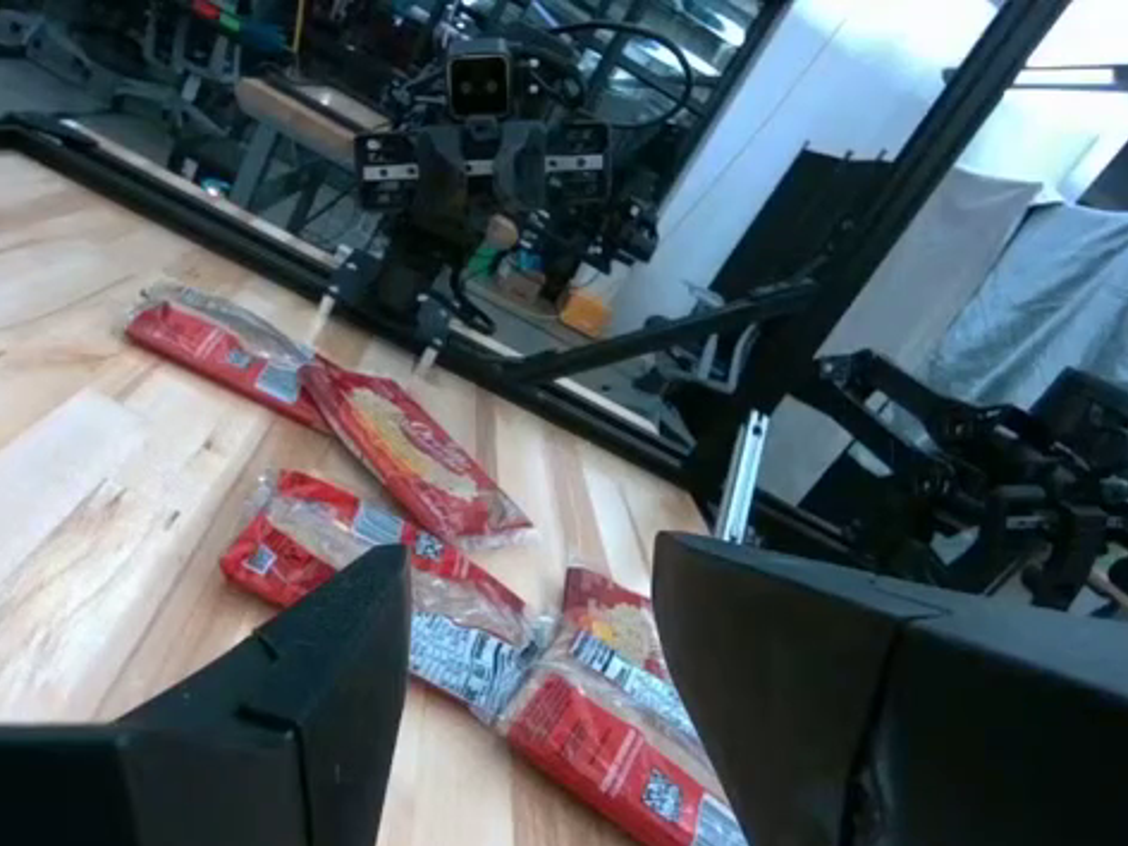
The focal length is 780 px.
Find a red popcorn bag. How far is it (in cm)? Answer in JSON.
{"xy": [440, 486], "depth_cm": 50.4}
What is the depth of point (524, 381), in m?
0.81
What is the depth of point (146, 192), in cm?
77.0
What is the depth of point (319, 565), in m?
0.38
